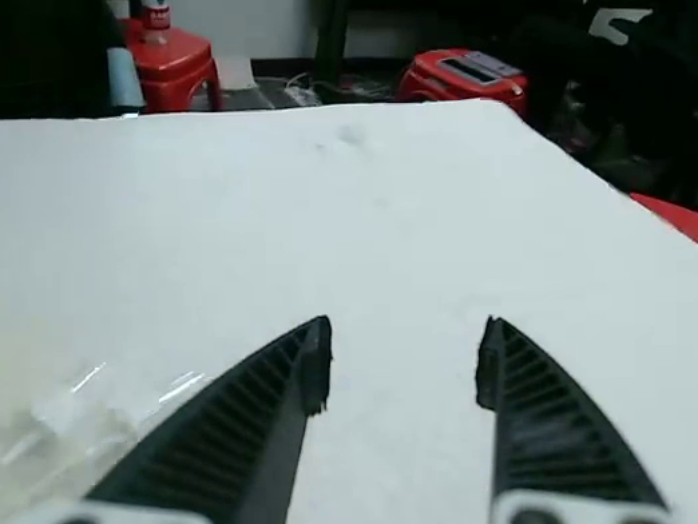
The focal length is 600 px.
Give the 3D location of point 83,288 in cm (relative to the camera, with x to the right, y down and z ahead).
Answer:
(-14.8, 1.4, 34.2)

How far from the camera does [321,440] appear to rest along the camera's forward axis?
289 millimetres

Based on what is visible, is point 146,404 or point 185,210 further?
point 185,210

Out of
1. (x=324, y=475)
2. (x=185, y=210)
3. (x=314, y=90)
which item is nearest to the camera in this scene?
(x=324, y=475)

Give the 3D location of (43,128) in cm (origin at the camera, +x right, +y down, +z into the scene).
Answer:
(-23.4, -10.2, 46.8)

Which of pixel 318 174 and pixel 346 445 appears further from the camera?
pixel 318 174

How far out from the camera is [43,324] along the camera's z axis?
317mm

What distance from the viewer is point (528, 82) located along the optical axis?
5.410 feet

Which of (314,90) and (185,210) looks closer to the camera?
(185,210)

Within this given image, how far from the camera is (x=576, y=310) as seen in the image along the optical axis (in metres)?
0.410

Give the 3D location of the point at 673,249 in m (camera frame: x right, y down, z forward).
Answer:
(0.271, -0.011, 0.501)

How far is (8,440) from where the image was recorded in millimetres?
263

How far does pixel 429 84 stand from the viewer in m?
1.609

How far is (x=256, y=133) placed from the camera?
1.715 feet

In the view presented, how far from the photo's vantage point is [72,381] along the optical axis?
0.292m

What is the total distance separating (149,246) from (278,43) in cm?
181.8

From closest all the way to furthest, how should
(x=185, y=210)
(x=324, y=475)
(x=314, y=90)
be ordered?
1. (x=324, y=475)
2. (x=185, y=210)
3. (x=314, y=90)

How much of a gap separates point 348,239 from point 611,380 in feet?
0.627

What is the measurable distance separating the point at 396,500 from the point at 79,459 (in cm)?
13.8

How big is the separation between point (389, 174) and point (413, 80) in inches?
47.92

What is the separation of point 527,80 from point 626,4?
1.347 ft

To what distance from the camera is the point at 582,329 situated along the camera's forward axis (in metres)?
0.396

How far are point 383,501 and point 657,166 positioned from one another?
1.467 metres
